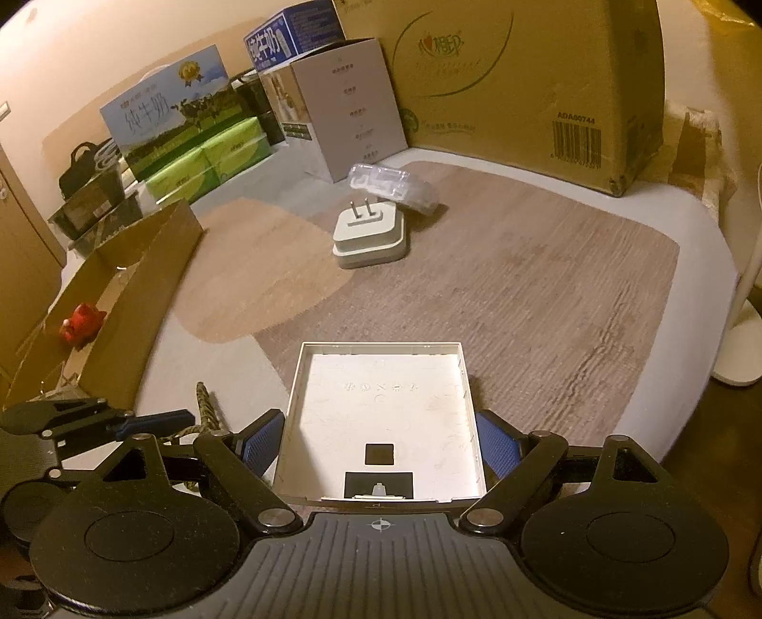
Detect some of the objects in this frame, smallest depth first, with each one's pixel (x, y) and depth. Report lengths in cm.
white cardboard box: [358, 413]; 14.6 cm
large brown cardboard box: [572, 92]; 24.0 cm
white plug adapter: [367, 234]; 28.6 cm
clear plastic packaging: [402, 187]; 29.8 cm
open cardboard box: [134, 276]; 30.5 cm
red toy: [86, 321]; 35.0 cm
white cardboard box: [335, 104]; 38.6 cm

